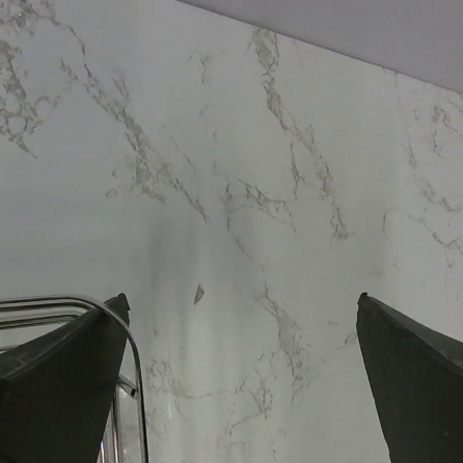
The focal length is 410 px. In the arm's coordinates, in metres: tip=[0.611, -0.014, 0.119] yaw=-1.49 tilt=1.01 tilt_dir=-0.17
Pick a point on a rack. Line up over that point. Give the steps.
Rack: at (38, 310)
Going straight down, the gripper lands at: (182, 301)
Gap right in the picture ~ -0.076 m
Gap up in the picture ~ -0.004 m
Picture right, in the arm's axes = (cos(yaw), sin(yaw)) = (cos(-1.49), sin(-1.49)) = (0.081, -0.997)
Picture up, in the arm's axes = (-sin(yaw), cos(yaw)) = (0.997, 0.081)
Move = gap right * picture right + gap up * picture up = -0.076 * (0.081, -0.997) + (-0.004) * (0.997, 0.081) = (-0.010, 0.075) m
Target = tip + move = (0.611, -0.014) + (-0.010, 0.075) = (0.601, 0.061) m
Distance to move = sqrt((-0.010)**2 + 0.075**2) = 0.076 m
Lined up before moving (within 0.02 m)? 0.076 >= 0.02, so no
